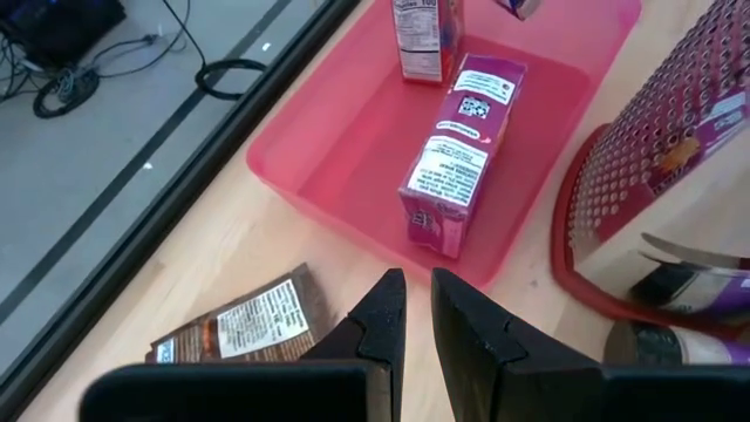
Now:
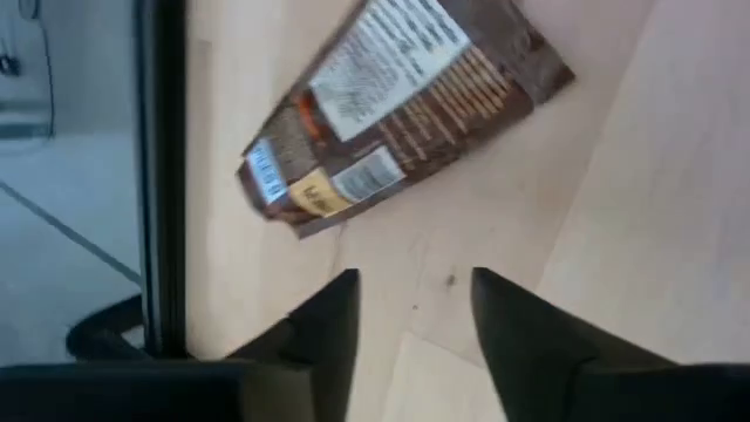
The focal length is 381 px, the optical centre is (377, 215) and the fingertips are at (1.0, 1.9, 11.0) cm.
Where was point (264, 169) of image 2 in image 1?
[164, 358]
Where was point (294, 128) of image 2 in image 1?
[196, 339]
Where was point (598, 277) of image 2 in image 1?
out of view
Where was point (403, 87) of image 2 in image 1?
[268, 339]
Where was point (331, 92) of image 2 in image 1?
[227, 326]
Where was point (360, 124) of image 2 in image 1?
[235, 351]
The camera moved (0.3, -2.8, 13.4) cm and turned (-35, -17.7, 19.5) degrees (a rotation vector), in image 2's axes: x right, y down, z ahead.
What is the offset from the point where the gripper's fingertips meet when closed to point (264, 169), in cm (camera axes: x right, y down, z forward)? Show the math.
Match in image 1: (164, 358)
Lens distortion: small
Without the rotation = (164, 358) rotated by (35, 17.7, -19.5) degrees = (321, 152)
Disparity in x = 321 - 264 = 57 px
Pixels from centre = 321 - 377 = -56 px
Depth = (focal length × move right - pixels from centre × move ahead) / disparity = (381 × 0.3 - (-56) × 13.4) / 57 = (114.3 - (-750.4)) / 57 = 864.7 / 57 = 15.2 cm
Right of the camera = (x - centre x) × depth / focal length = (264 - 377) × 15.2 / 381 = -4.5 cm
Down from the camera = (y - centre y) × depth / focal length = (169 - 215) × 15.2 / 381 = -1.8 cm
From the fingertips = (right, down, depth) - fingertips = (-4.5, -1.8, 15.2) - (1.0, 1.9, 11.0) = (-5.5, -3.7, 4.2) cm
If I closed now, would that point be between the fingertips? no
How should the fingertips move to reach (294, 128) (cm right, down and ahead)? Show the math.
Match in image 1: (196, 339)
Lens distortion: small
Without the rotation = (196, 339) rotated by (35, 17.7, -19.5) degrees = (337, 130)
Disparity in x = 337 - 294 = 43 px
Pixels from centre = 337 - 377 = -40 px
Depth = (focal length × move right - pixels from centre × move ahead) / disparity = (381 × 0.3 - (-40) × 13.4) / 43 = (114.3 - (-536)) / 43 = 650.3 / 43 = 15.1 cm
Right of the camera = (x - centre x) × depth / focal length = (294 - 377) × 15.1 / 381 = -3.3 cm
Down from the camera = (y - centre y) × depth / focal length = (128 - 215) × 15.1 / 381 = -3.4 cm
From the fingertips = (right, down, depth) - fingertips = (-3.3, -3.4, 15.1) - (1.0, 1.9, 11.0) = (-4.3, -5.3, 4.1) cm
If I closed now, would that point be between the fingertips? no
